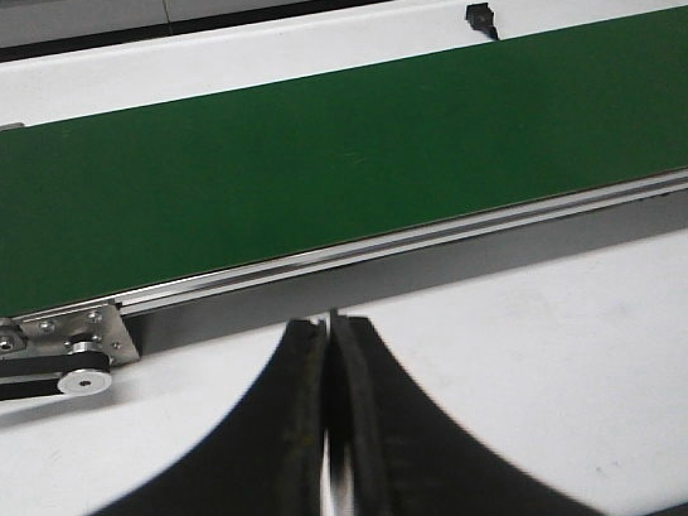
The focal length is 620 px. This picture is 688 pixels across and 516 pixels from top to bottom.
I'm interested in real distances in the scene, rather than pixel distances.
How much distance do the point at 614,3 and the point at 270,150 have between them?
0.415 meters

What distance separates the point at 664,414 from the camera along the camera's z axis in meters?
0.369

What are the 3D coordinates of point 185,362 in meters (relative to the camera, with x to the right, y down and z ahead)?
(-0.098, 0.065, 0.387)

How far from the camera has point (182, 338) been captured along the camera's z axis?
396 millimetres

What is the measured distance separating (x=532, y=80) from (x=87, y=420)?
0.361 metres

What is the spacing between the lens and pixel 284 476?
0.225 ft

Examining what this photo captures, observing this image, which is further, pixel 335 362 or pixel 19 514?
pixel 19 514

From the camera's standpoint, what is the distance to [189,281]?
341 mm

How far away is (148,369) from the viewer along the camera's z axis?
1.261ft

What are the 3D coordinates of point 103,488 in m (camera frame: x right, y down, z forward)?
(-0.131, 0.125, 0.344)

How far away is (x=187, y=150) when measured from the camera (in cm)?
39.4

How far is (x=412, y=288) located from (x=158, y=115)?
208 millimetres

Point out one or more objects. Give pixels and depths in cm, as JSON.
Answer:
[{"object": "green belt", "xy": [299, 169], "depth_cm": 38.3}]

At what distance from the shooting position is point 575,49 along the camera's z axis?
44.6cm

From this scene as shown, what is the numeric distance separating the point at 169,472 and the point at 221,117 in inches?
14.40

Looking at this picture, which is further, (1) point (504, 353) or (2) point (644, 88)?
(2) point (644, 88)

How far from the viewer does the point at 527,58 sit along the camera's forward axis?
0.442 meters

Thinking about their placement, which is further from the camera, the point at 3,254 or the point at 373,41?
the point at 373,41
